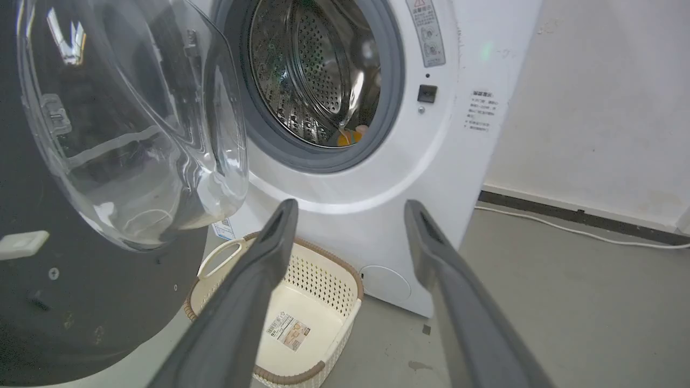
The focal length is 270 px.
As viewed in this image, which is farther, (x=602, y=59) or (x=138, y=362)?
(x=602, y=59)

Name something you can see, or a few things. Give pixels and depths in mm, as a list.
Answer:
- white machine [431,178]: 387 mm

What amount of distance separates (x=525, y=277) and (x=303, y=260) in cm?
58.5

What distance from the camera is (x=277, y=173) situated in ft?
1.777

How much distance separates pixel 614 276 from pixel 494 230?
31.9cm

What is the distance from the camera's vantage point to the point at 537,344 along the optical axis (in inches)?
21.31

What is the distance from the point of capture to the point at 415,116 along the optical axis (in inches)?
14.57

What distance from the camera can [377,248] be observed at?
512 millimetres

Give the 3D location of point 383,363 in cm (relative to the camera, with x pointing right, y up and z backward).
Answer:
(8.0, -34.3, -51.9)

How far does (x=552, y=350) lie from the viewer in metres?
0.531

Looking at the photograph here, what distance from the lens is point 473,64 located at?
11.58 inches

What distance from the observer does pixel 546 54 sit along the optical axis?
66.3cm

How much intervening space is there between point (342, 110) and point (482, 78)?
0.571 m

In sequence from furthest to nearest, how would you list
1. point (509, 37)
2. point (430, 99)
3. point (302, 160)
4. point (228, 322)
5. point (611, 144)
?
point (611, 144) > point (302, 160) > point (430, 99) > point (509, 37) > point (228, 322)

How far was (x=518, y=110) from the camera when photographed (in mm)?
756

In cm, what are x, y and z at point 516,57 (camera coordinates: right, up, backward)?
(18.5, 14.3, -27.4)

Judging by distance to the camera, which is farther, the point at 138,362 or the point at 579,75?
the point at 579,75

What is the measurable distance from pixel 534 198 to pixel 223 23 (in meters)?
0.983
